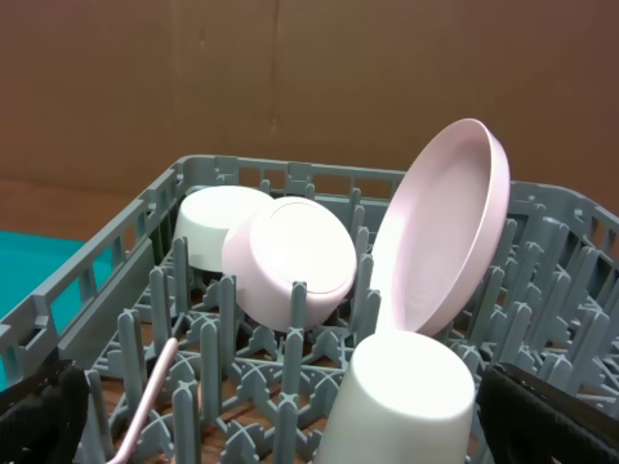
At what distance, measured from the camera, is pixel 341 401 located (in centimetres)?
20.5

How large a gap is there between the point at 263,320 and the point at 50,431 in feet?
0.839

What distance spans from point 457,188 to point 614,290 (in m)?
0.157

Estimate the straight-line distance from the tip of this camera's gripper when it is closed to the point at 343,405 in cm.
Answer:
11.8

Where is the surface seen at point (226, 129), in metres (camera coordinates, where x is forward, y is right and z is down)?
(0.599, -0.121, -0.148)

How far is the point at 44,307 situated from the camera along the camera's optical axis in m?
0.248

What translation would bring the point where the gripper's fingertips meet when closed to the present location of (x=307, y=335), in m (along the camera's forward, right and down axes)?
(0.265, 0.004, 0.054)

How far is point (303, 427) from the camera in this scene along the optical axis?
11.58 inches

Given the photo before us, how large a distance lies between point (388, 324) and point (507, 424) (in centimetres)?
26.8

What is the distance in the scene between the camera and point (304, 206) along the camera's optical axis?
1.187 ft

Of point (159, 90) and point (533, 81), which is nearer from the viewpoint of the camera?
point (533, 81)

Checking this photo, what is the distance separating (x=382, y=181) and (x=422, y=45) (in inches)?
6.81

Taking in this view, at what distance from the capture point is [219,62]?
0.561 meters

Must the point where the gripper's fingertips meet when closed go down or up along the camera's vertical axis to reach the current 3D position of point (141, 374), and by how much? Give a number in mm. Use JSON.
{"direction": "down", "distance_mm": 59}

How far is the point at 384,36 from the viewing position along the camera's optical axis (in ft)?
1.723

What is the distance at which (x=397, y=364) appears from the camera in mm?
200

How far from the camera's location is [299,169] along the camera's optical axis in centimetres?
53.5

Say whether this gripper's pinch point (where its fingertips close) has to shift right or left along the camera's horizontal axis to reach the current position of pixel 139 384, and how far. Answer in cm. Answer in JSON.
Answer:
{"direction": "left", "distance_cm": 10.5}

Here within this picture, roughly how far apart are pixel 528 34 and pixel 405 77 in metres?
0.144

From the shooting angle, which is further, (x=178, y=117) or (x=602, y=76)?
(x=178, y=117)

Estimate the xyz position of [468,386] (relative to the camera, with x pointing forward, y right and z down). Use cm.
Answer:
(19.1, 7.1, 6.9)

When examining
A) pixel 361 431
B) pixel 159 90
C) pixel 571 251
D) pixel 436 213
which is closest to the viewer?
pixel 361 431

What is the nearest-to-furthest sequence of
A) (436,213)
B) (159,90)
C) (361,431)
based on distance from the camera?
(361,431)
(436,213)
(159,90)

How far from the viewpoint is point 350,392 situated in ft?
0.647

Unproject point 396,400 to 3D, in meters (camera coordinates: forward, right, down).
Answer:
(0.183, 0.037, 0.072)

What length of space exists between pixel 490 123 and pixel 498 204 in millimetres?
345

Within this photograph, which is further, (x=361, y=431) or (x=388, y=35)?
(x=388, y=35)
